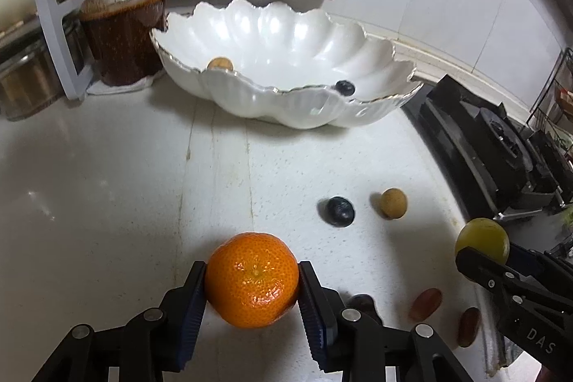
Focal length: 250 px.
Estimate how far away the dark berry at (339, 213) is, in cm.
17.5
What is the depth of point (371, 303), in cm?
12.1
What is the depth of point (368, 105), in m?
0.158
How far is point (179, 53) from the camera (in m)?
0.230
